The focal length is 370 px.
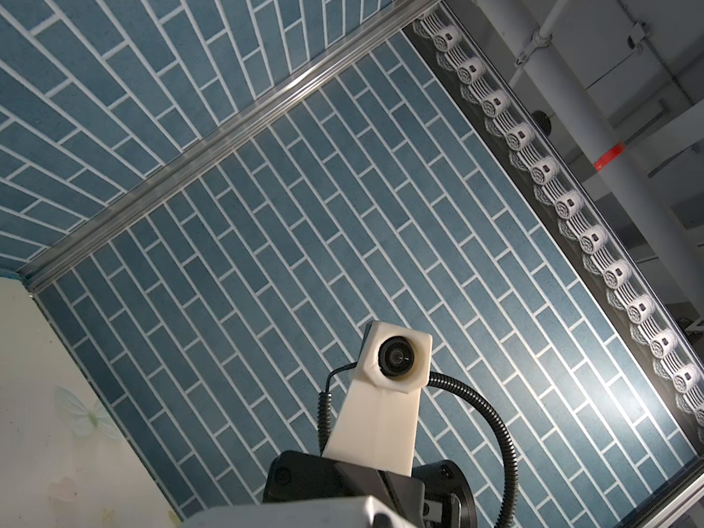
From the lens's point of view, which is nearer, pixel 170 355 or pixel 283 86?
pixel 170 355

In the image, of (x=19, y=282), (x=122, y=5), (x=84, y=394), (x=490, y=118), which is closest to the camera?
(x=122, y=5)

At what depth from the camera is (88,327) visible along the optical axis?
0.689 meters

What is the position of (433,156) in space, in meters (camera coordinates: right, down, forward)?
(0.169, -0.201, 0.777)

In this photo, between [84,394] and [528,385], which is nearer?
[84,394]

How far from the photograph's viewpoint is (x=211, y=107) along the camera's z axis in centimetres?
69.4

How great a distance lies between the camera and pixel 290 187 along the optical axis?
0.757 meters

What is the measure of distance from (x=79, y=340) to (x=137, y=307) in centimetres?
11.1

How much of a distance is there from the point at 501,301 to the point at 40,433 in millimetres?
759

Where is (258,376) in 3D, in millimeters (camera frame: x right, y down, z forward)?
(-174, 201, 680)

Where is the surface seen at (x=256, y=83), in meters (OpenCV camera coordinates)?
(-0.173, -0.303, 0.725)

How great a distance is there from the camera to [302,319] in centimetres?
70.3

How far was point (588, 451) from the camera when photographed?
0.664 meters

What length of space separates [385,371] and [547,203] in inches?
27.81

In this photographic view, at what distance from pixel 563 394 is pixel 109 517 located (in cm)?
77.9

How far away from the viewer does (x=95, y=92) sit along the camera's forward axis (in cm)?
53.8

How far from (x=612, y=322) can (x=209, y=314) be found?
80.0 centimetres

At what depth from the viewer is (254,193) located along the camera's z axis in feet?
2.466

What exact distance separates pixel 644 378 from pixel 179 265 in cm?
94.6

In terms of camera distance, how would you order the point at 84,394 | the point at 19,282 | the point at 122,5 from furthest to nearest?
the point at 19,282
the point at 84,394
the point at 122,5

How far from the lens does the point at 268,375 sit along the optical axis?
2.234ft

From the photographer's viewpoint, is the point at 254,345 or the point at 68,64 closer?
the point at 68,64

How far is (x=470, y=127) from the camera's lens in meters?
0.791
